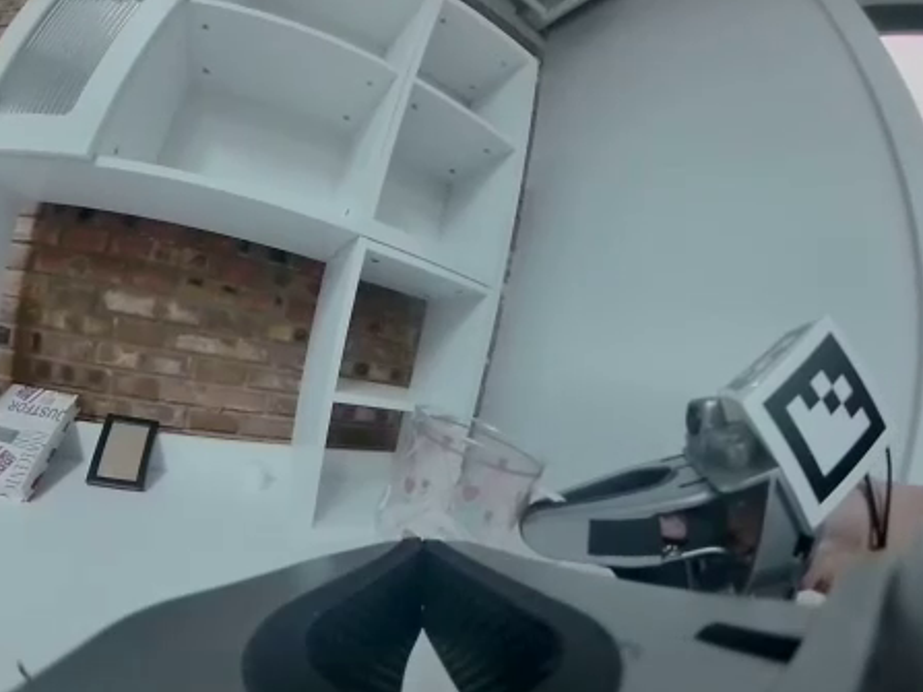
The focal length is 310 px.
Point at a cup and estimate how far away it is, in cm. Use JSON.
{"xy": [463, 474], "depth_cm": 15.2}
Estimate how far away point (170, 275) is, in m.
0.556
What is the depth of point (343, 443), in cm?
83.6
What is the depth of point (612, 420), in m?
0.702
